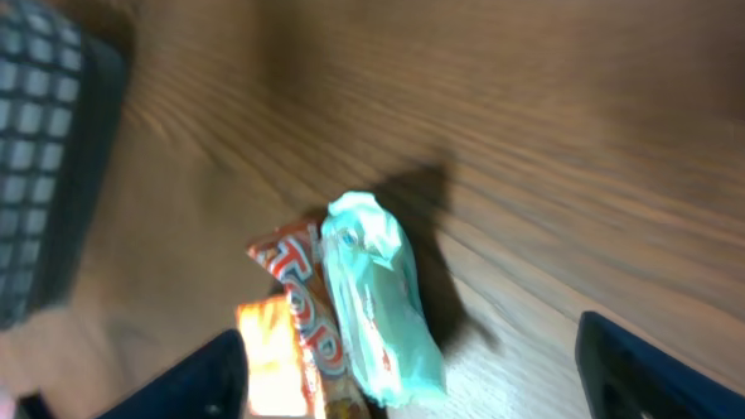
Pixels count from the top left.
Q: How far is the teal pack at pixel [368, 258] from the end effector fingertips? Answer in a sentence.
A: It measures 0.129 m.
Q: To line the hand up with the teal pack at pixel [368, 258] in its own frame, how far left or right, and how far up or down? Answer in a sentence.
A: Move 0.018 m left and 0.047 m down.
